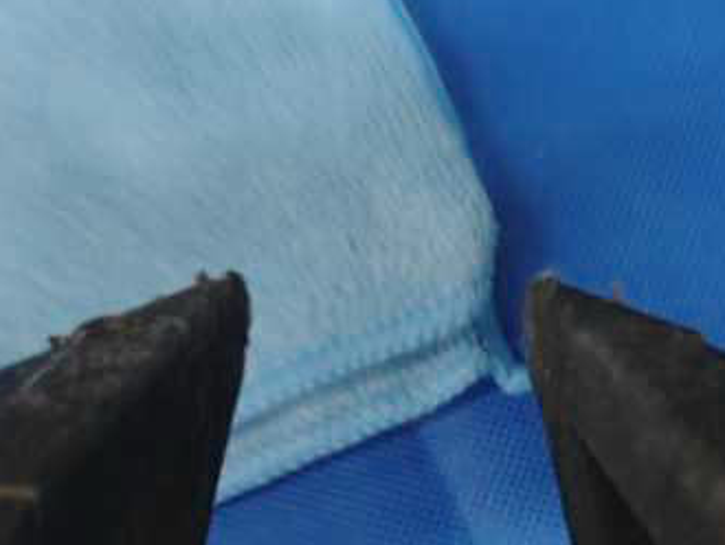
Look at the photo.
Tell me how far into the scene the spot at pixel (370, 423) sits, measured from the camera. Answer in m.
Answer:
approx. 0.246 metres
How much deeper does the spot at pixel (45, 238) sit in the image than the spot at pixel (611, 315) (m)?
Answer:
approx. 0.126 metres
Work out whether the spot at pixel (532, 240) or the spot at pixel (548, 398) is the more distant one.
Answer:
the spot at pixel (532, 240)
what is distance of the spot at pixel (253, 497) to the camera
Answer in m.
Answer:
approx. 0.245 metres
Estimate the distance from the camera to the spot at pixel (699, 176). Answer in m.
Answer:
approx. 0.259 metres
